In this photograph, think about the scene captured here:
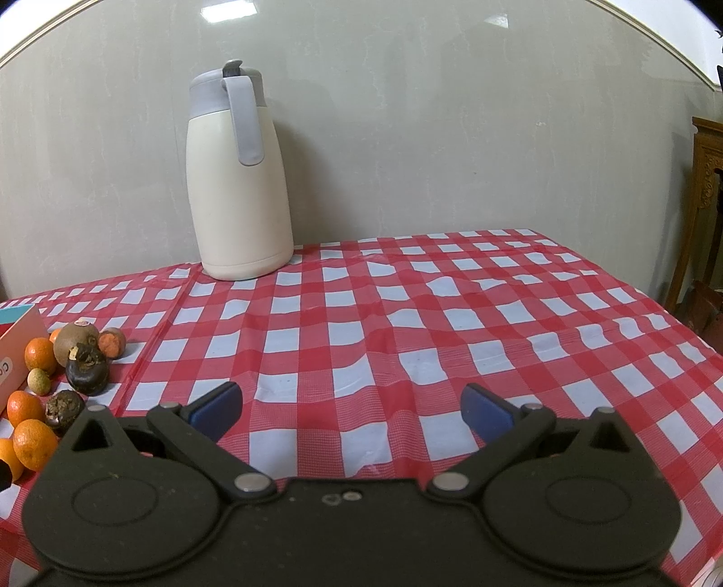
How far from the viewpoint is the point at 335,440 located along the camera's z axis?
18.6 cm

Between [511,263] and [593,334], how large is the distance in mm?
172

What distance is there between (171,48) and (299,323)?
0.47 metres

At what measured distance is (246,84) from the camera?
0.915 ft

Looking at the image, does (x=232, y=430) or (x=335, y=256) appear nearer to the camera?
(x=232, y=430)

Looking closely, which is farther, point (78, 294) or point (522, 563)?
point (78, 294)

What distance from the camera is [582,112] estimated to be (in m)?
0.45

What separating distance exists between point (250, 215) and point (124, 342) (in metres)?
0.20

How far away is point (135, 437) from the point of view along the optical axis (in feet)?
0.24

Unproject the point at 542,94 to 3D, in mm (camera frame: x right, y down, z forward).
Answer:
(338, -376, 436)

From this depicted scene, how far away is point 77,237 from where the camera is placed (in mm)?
460

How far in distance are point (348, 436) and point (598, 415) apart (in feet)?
0.47

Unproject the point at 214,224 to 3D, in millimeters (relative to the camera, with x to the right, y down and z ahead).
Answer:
(-162, -97, 369)

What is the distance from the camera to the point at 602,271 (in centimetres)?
35.9

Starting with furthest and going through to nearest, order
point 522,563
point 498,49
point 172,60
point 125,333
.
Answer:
point 498,49 > point 172,60 > point 125,333 > point 522,563

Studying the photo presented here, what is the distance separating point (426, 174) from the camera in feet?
1.62

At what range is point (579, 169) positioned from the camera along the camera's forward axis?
1.651 ft

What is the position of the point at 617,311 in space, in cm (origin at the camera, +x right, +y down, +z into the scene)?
(28.2, 0.6, 27.4)

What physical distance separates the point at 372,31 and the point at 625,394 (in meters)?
0.55

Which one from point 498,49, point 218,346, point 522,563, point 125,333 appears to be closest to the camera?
point 522,563

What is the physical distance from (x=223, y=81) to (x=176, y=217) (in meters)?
0.26

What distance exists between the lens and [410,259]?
423mm

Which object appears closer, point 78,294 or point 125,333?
point 125,333
